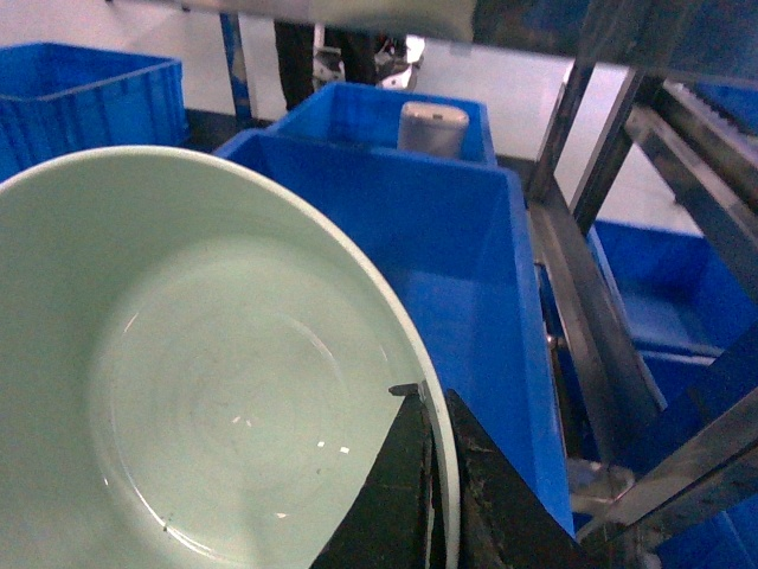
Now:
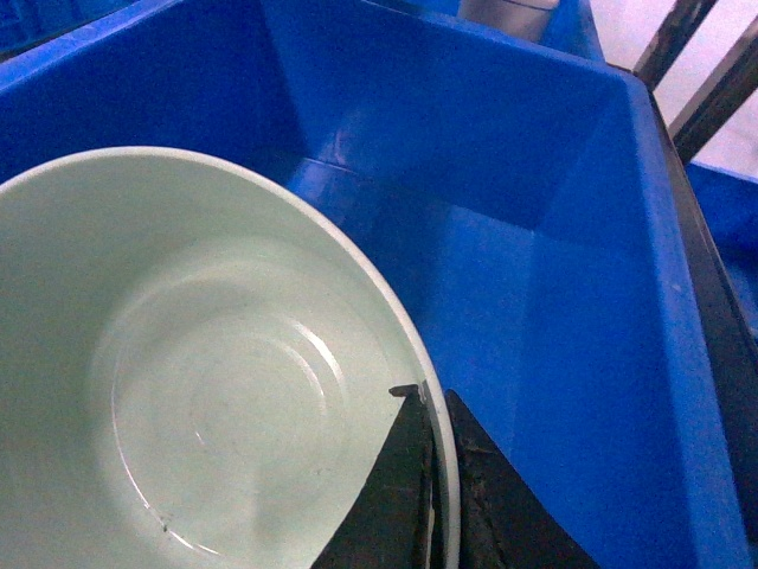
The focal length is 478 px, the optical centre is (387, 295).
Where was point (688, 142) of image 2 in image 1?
[585, 209]
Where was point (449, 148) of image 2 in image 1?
[402, 231]
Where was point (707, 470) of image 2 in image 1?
[536, 360]
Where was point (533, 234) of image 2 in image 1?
[471, 282]
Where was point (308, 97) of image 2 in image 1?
hidden
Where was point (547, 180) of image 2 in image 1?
[473, 244]
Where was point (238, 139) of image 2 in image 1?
hidden
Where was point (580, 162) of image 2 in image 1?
[490, 229]
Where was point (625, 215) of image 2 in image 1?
[508, 254]
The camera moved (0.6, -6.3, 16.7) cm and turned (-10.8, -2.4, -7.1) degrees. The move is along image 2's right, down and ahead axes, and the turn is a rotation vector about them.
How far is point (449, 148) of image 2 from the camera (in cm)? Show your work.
In image 1: (402, 231)
Lens distortion: small
Corrected for the turn = (402, 231) rotated by (10.8, 2.4, 7.1) degrees = (437, 139)
Disparity in x = 437 − 449 = -12 px
Pixels from centre = 437 − 387 = 50 px
Depth = (focal length × move right − pixels from centre × move ahead) / disparity = (478 × 0.6 − 50 × 16.7) / (-12) = (286.8 − 835) / (-12) = -548.2 / (-12) = 45.7 cm
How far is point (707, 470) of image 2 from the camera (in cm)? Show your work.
In image 1: (536, 360)
Lens distortion: small
Corrected for the turn = (536, 360) rotated by (10.8, 2.4, 7.1) degrees = (553, 289)
Disparity in y = 289 − 470 = -181 px
Pixels from centre = 289 − 295 = -6 px
Depth = (focal length × move down − pixels from centre × move ahead) / disparity = (478 × (-6.3) − (-6) × 16.7) / (-181) = (-3011.4 − (-100.2)) / (-181) = -2911.2 / (-181) = 16.1 cm
